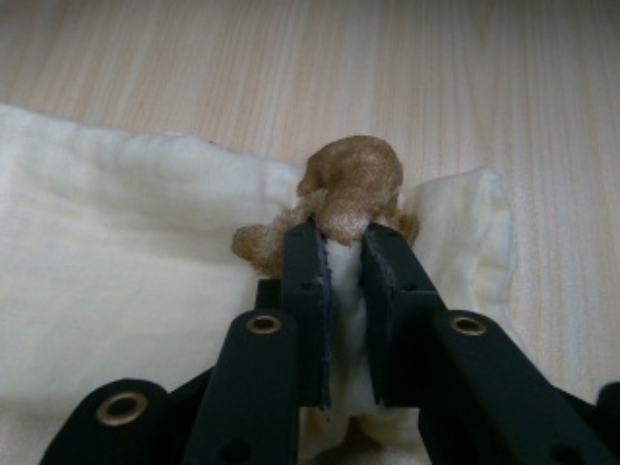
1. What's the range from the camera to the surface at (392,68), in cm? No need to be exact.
~15cm
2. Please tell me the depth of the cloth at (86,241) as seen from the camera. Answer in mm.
~117mm
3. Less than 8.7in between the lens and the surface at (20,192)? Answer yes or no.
yes
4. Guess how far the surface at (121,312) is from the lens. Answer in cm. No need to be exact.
~11cm
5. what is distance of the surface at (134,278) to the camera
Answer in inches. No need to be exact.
~4in
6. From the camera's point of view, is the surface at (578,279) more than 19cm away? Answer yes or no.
no
